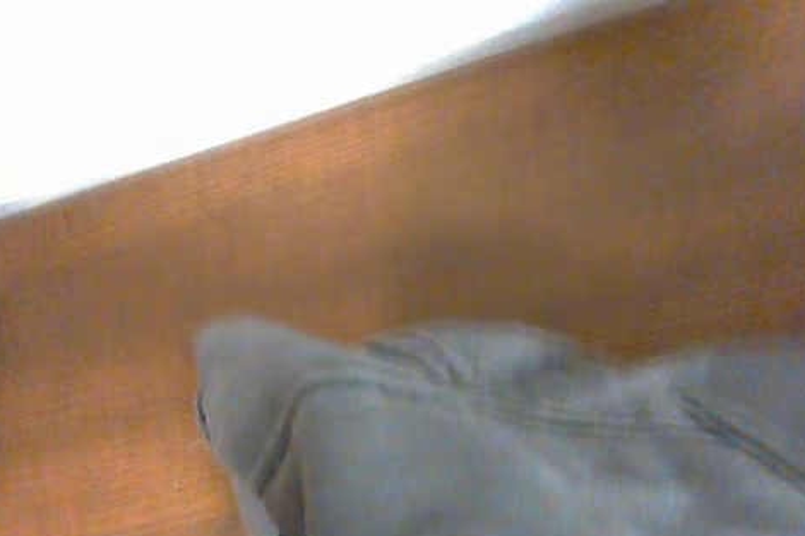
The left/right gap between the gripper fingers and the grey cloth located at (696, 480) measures 11.8cm right.
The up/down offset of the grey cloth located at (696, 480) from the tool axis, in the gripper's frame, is 6.1cm down.
